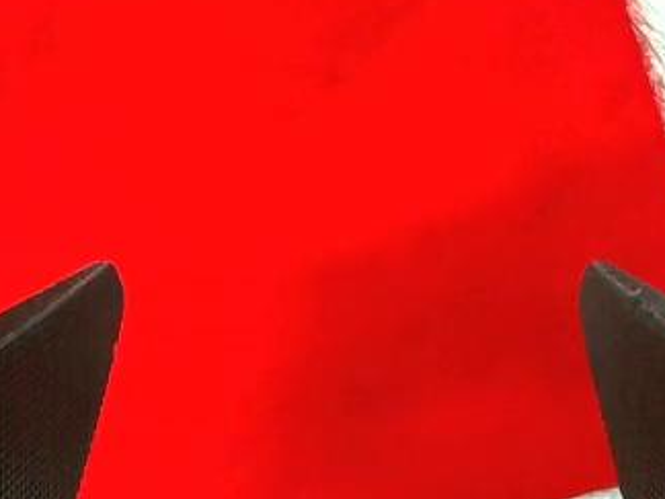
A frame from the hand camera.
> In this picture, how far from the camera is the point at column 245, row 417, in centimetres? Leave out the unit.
24
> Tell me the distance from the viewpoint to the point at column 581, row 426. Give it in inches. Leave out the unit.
9
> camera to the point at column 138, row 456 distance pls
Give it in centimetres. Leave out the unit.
25
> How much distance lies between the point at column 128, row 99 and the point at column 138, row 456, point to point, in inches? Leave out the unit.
4
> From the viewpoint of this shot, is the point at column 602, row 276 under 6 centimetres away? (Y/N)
N
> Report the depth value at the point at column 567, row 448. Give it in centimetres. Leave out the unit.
22
